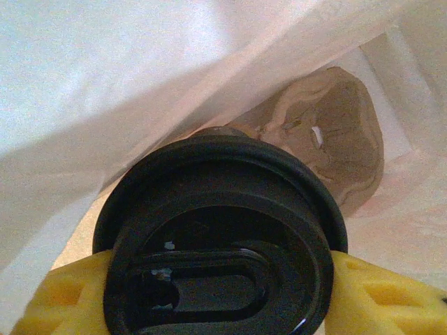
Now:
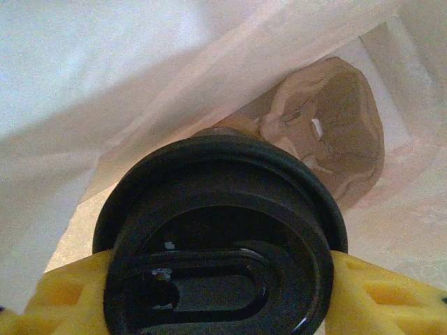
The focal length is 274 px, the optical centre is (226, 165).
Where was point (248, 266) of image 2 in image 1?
moved
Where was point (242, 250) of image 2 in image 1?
moved
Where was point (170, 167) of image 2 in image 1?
moved
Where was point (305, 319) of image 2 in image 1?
on the gripper
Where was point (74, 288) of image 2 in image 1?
on the gripper
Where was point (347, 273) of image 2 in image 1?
on the gripper
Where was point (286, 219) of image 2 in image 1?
on the gripper
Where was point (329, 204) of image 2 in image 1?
on the gripper
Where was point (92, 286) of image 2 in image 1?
on the gripper
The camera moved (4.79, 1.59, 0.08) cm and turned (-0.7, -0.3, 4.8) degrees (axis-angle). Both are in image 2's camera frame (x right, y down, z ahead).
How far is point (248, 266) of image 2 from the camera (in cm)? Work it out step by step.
Same point in image 1: it moved, so can't triangulate
Depth by eye ≈ 7.5 cm
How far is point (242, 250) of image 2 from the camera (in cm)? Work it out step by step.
Same point in image 1: it moved, so can't triangulate
Depth by eye ≈ 7.5 cm
